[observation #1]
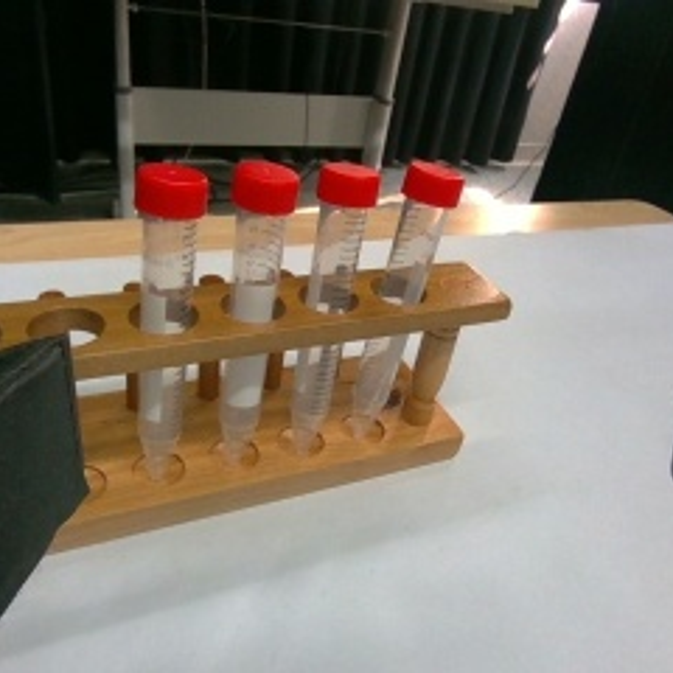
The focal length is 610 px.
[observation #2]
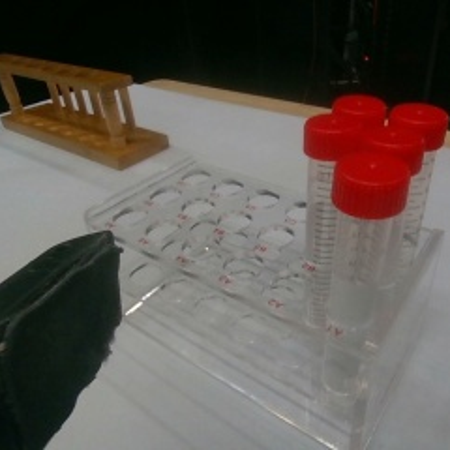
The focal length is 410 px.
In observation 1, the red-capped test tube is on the left.
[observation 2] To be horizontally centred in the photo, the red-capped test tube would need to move left.
